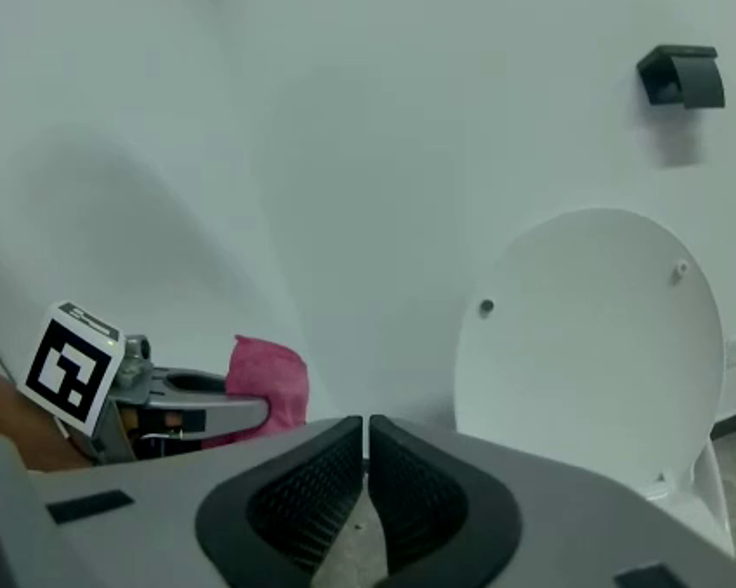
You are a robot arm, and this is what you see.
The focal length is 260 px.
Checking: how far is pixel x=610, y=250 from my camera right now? 231 mm
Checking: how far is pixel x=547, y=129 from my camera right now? 426 mm
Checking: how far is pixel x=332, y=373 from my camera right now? 816 mm
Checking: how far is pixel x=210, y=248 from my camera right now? 564 mm
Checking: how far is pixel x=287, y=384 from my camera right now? 215 mm
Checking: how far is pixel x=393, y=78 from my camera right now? 502 mm
